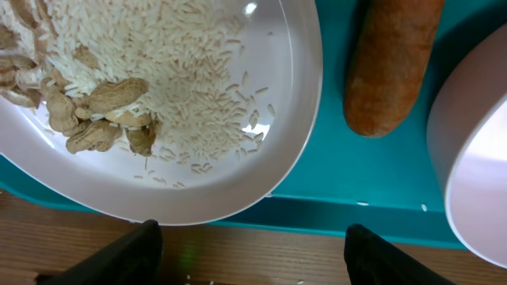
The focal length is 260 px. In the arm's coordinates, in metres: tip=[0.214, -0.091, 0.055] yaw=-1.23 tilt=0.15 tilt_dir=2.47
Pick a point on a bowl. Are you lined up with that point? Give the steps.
Bowl: at (467, 123)
Going straight down, the gripper lands at: (266, 148)
Offset right in the image ≈ 0.069 m
Offset up in the image ≈ 0.040 m
Image right, in the arm's axes = (cos(yaw), sin(yaw)) = (cos(-1.23), sin(-1.23)) = (0.334, -0.942)
Image up, in the arm's axes = (-sin(yaw), cos(yaw)) = (0.942, 0.334)
Move = offset right × image right + offset up × image up = 0.069 × (0.334, -0.942) + 0.040 × (0.942, 0.334) = (0.061, -0.052) m
Target = tip + move = (0.214, -0.091) + (0.061, -0.052) = (0.275, -0.143) m
Distance to move = √(0.061² + (-0.052)²) = 0.080 m
Lined up (within 0.02 m)? 0.080 ≥ 0.02, so no
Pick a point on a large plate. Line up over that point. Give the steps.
Large plate: at (90, 176)
Going straight down, the gripper lands at: (266, 148)
Offset right in the image ≈ -0.121 m
Offset up in the image ≈ -0.033 m
Image right, in the arm's axes = (cos(yaw), sin(yaw)) = (cos(-1.23), sin(-1.23)) = (0.334, -0.942)
Image up, in the arm's axes = (-sin(yaw), cos(yaw)) = (0.942, 0.334)
Move = offset right × image right + offset up × image up = -0.121 × (0.334, -0.942) + (-0.033) × (0.942, 0.334) = (-0.071, 0.103) m
Target = tip + move = (0.214, -0.091) + (-0.071, 0.103) = (0.143, 0.012) m
Distance to move = √((-0.071)² + 0.103²) = 0.125 m
Already lined up (within 0.02 m)? 0.125 ≥ 0.02, so no
